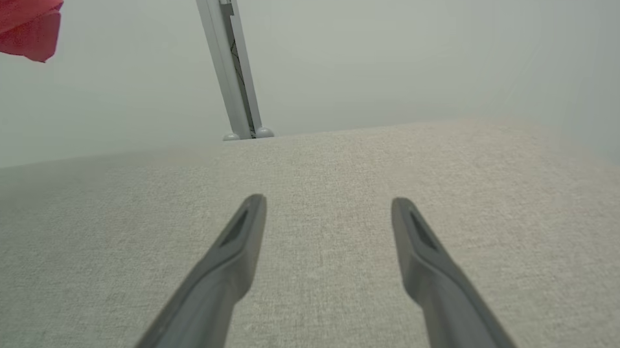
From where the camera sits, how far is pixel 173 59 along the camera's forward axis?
0.619m

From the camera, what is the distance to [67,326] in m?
0.185

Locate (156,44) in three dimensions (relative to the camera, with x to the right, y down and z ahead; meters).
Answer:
(-0.280, -0.237, 0.605)

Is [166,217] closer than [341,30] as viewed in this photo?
Yes

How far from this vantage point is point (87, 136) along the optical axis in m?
0.709

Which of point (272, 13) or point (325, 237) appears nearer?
point (325, 237)

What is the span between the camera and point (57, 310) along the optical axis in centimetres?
19.6

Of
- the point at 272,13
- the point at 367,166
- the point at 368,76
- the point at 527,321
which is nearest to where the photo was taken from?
the point at 527,321

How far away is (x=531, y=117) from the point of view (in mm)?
660

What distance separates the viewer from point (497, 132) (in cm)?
34.9

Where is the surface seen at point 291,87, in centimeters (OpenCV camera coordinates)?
(-3.7, -17.7, 65.5)

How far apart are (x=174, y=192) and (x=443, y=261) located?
0.889 feet

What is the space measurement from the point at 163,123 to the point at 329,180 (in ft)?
1.726

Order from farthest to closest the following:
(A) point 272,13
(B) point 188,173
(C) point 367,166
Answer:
(A) point 272,13 > (B) point 188,173 > (C) point 367,166

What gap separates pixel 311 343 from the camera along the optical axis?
0.162 meters

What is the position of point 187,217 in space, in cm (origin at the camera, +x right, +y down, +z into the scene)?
(-9.8, 3.5, 26.0)

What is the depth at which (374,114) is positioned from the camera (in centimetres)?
67.9

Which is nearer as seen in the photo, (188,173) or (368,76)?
(188,173)

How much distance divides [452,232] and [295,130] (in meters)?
0.524

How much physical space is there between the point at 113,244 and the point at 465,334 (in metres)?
0.257

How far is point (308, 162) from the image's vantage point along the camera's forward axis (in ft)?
1.061

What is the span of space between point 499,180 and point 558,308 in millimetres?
128

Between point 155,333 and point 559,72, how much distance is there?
0.797m
